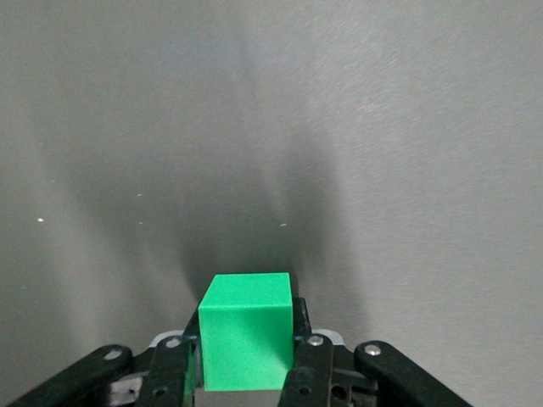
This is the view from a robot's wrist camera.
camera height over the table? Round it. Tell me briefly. The camera is 15cm above the table.
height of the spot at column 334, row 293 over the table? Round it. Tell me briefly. The spot at column 334, row 293 is 0cm above the table.
